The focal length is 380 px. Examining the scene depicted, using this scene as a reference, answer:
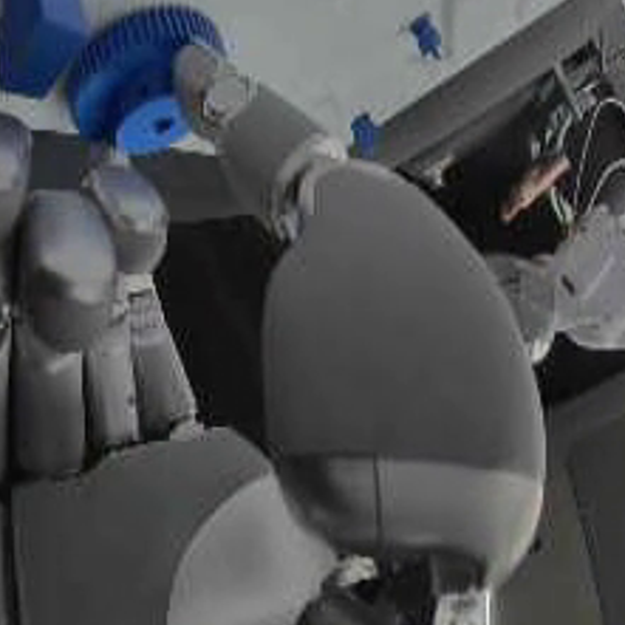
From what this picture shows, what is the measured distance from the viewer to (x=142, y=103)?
97mm

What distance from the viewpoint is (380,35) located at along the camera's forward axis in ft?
0.61

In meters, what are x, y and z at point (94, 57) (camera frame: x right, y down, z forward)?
(-0.061, -0.058, 0.085)

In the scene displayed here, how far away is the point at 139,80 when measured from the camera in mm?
96

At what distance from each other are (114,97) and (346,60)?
0.14 m

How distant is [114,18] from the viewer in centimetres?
8.5

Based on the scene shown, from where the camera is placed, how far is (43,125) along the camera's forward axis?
0.11 metres

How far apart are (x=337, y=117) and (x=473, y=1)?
0.12m

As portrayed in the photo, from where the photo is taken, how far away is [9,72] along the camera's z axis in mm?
53

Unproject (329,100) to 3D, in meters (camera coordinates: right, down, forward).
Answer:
(0.015, -0.109, 0.234)

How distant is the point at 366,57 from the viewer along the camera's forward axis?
0.20 meters

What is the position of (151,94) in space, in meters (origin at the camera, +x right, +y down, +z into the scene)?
(-0.047, -0.052, 0.097)

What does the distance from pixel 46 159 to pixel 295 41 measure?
0.12m

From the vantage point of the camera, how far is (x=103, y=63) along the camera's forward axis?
0.09 m

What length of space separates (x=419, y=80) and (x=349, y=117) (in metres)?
0.07

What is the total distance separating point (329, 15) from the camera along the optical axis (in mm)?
144

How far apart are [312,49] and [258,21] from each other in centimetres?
4.7

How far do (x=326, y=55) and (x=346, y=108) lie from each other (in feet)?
0.31
